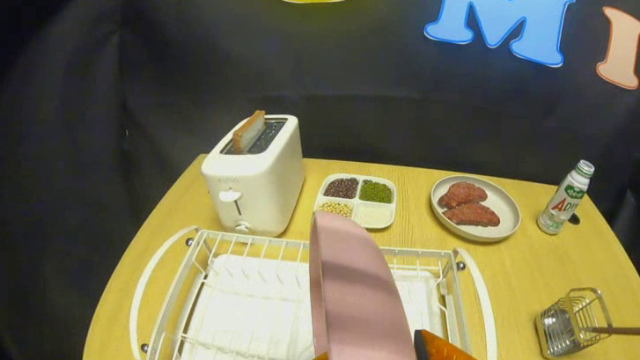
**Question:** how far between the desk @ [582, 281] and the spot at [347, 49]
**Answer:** Best guess: 77.2cm.

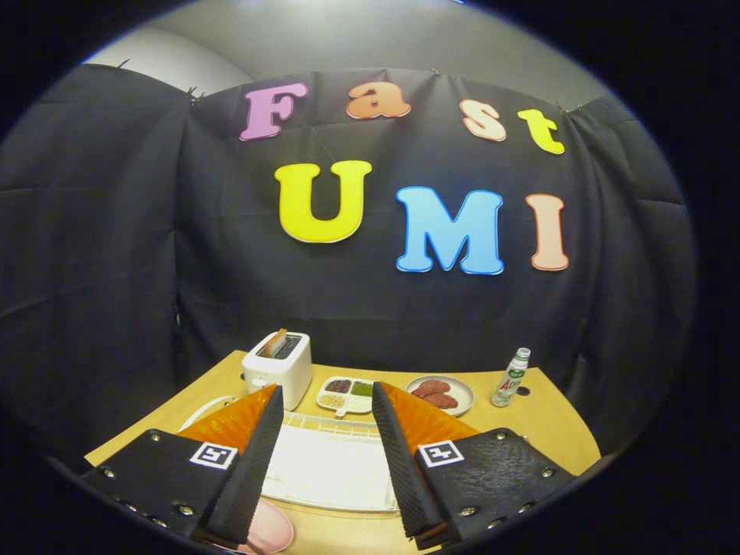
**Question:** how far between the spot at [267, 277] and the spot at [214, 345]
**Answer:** Best guess: 43.2cm.

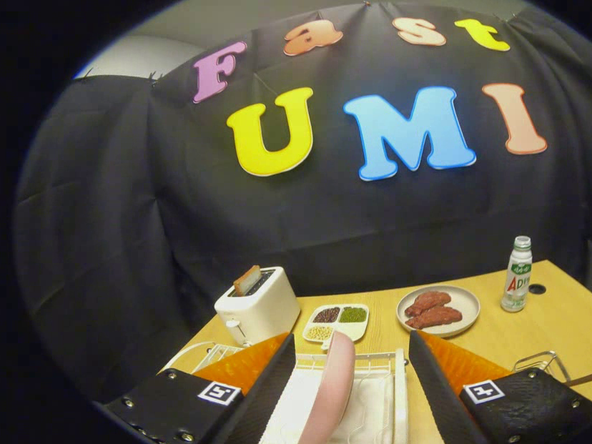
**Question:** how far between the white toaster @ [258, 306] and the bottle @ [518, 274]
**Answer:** Best guess: 55.5cm.

